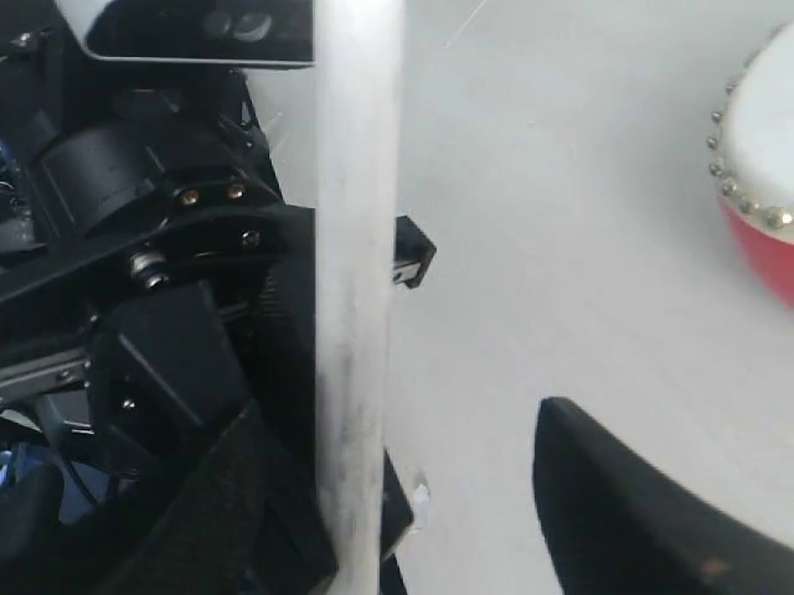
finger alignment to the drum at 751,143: 12.6 centimetres right, then 4.0 centimetres up
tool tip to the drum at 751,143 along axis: 11.9 centimetres
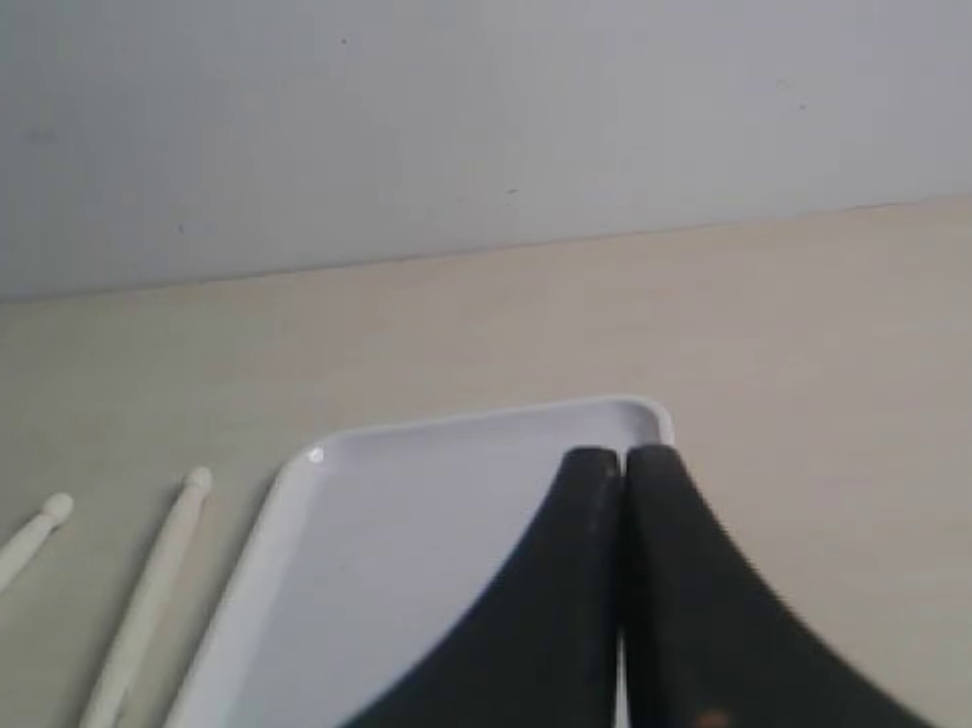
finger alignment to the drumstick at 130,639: 19.5 centimetres left, then 21.7 centimetres down
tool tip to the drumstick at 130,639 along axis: 22.2 centimetres
